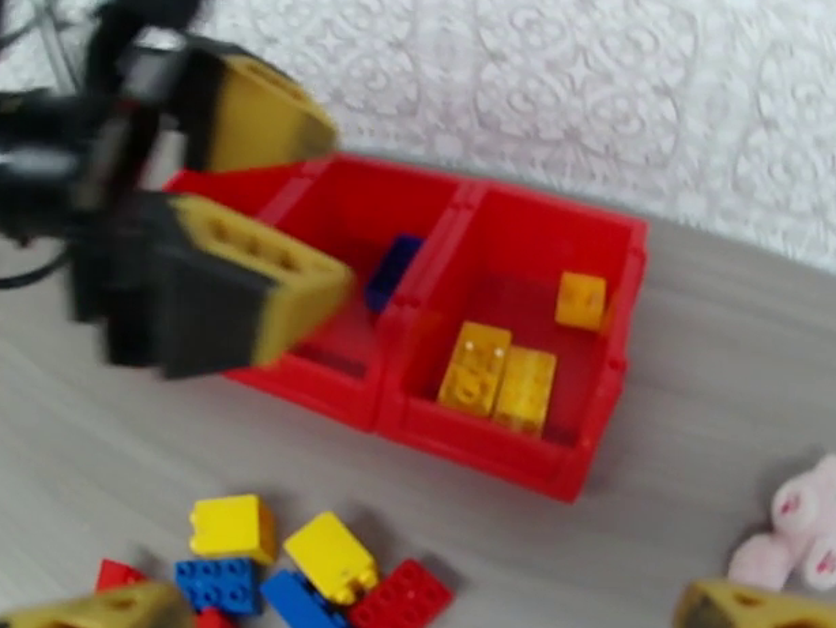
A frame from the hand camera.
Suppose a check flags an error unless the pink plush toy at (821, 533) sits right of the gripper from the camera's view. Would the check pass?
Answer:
yes
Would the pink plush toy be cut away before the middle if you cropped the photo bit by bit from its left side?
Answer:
no
